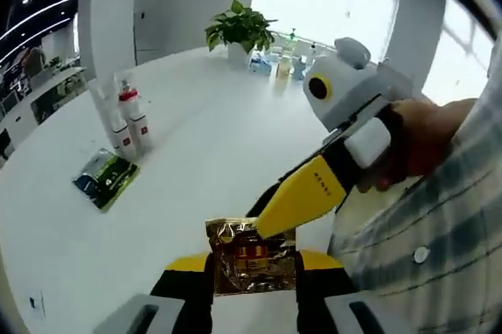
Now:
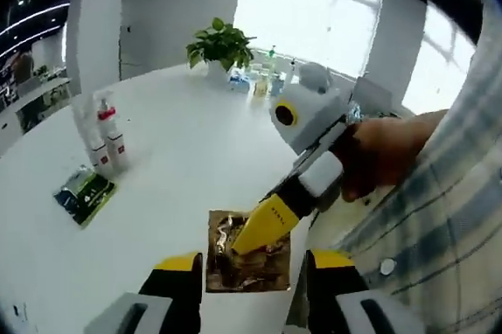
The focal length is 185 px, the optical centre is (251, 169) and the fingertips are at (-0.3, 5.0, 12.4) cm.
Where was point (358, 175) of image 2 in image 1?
[391, 160]
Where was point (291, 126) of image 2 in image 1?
[324, 100]
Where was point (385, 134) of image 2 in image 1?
[422, 114]
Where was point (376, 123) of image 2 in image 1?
[412, 102]
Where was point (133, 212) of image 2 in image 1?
[157, 194]
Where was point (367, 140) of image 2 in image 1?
[407, 116]
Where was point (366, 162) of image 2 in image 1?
[403, 144]
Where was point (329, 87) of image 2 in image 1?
[366, 63]
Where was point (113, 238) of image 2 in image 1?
[136, 221]
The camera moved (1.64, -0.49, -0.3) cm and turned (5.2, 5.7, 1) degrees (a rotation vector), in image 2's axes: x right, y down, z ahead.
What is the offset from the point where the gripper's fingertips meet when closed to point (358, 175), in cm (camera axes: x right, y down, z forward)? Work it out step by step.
Same point in image 1: (391, 160)
Lens distortion: too large to triangulate
Estimated depth ≈ 15.4 cm
Right of the camera ≈ 10.1 cm
Down from the camera ≈ 0.6 cm
Offset = (right, down, depth) - fingertips = (10.1, 0.6, 15.4) - (-0.3, 5.0, 12.4) = (10.4, -4.4, 3.0) cm
Between the fingers? no
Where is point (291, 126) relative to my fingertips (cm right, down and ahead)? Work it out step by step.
Same point in image 1: (324, 100)
Lens distortion: too large to triangulate
Estimated depth ≈ 17.7 cm
Right of the camera ≈ 4.0 cm
Down from the camera ≈ -4.2 cm
Offset = (right, down, depth) - fingertips = (4.0, -4.2, 17.7) - (-0.3, 5.0, 12.4) = (4.3, -9.2, 5.3) cm
Between the fingers? no
